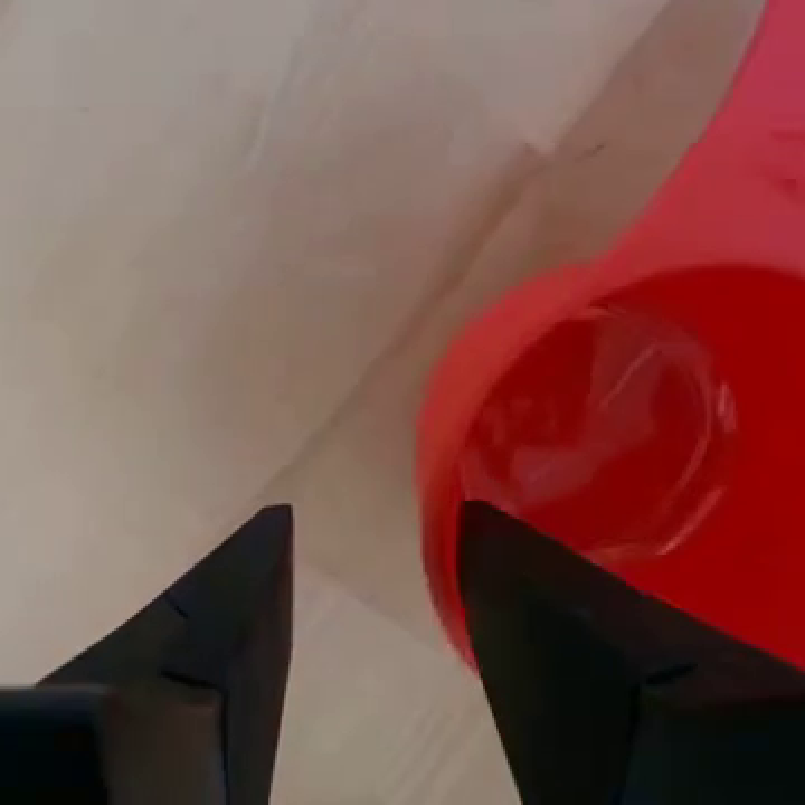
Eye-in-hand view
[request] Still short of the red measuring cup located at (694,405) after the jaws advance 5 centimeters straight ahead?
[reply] No.
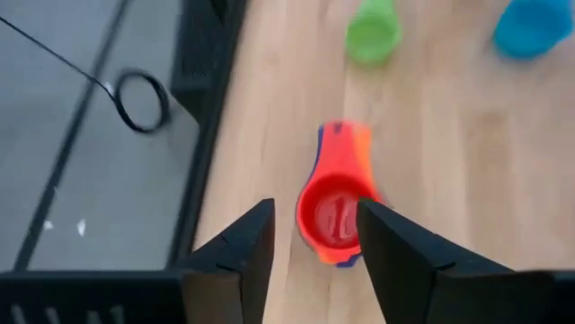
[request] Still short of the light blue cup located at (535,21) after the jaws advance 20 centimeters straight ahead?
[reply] Yes.
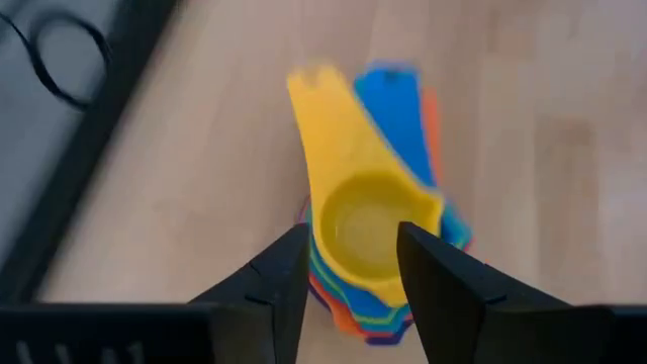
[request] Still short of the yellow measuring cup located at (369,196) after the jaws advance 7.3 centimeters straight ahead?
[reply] No.
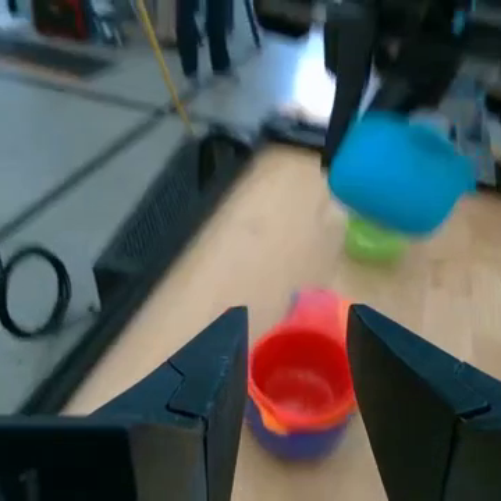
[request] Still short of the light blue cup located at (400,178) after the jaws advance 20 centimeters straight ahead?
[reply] No.
